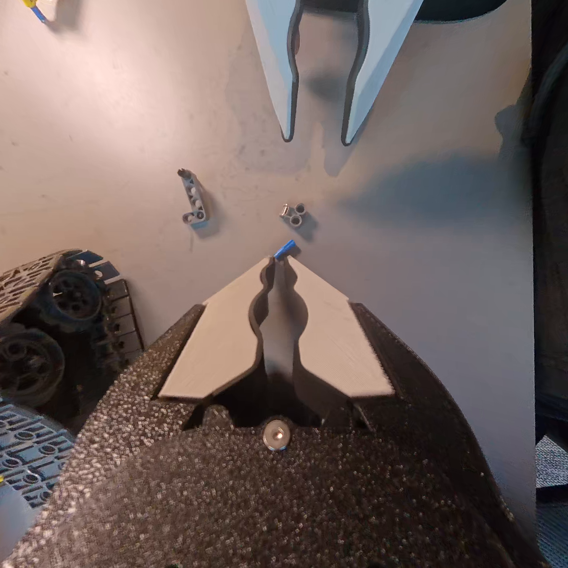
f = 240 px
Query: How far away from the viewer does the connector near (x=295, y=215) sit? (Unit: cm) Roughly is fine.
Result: It's about 15cm away.
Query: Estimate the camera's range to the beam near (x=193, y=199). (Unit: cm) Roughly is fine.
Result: Close to 15cm.
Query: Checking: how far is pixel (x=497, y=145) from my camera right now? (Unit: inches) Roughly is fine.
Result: Estimated at 6in.
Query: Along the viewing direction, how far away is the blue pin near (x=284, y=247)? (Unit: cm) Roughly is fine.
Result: Approximately 15cm.
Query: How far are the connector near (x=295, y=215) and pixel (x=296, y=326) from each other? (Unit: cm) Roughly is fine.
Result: About 7cm, straight-line.
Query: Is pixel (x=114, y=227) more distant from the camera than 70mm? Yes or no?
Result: Yes
